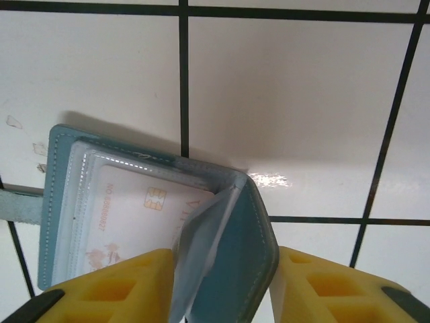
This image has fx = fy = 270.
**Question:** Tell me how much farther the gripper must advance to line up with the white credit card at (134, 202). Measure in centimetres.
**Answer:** 3.7 cm.

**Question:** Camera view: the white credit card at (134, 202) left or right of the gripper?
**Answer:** I'm going with left.

